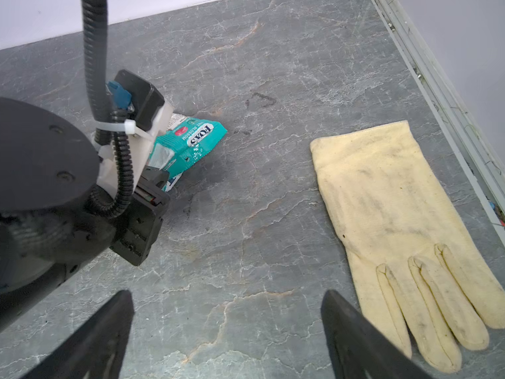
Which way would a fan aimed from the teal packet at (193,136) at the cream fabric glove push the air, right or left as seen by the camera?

Right

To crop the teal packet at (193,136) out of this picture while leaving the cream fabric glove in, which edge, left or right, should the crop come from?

Left

